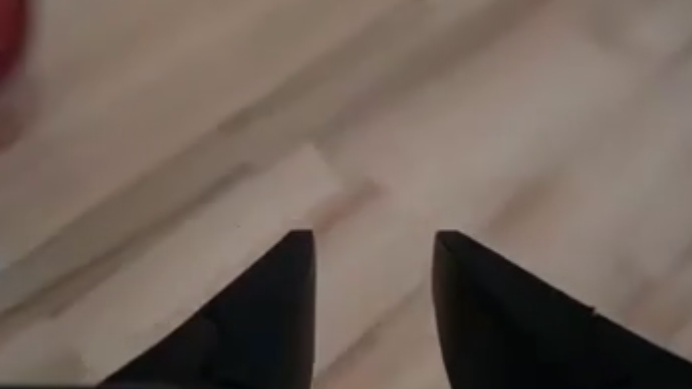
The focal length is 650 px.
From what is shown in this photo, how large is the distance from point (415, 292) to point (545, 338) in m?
0.420

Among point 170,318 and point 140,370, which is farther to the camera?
point 170,318

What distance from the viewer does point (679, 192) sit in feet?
1.926

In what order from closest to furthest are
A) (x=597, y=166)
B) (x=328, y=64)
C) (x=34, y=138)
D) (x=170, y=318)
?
1. (x=34, y=138)
2. (x=170, y=318)
3. (x=328, y=64)
4. (x=597, y=166)

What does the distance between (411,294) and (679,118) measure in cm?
31.3

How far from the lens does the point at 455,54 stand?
1.690 feet

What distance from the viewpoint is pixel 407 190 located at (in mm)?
489

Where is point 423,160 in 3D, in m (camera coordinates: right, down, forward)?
(0.059, -0.026, 0.496)

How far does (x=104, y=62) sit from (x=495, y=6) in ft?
1.053

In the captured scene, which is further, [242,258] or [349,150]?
[349,150]

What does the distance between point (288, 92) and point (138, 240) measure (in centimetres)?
14.6

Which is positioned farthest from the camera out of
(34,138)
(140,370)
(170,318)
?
(170,318)

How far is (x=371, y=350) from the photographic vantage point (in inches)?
18.45

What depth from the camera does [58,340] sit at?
39.4cm

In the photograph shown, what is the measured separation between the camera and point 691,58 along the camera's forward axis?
61.0 centimetres

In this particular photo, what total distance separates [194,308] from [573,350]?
38.3 cm

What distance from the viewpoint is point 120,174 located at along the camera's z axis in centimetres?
37.3

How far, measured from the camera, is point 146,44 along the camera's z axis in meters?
0.383

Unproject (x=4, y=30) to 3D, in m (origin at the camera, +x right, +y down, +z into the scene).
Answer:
(-0.120, -0.058, 0.219)

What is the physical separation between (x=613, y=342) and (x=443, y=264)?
0.105ft

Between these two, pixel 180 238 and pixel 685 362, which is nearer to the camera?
pixel 685 362

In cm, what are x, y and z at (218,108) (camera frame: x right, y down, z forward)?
(-8.0, -5.4, 39.7)

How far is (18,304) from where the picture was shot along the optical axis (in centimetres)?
38.7
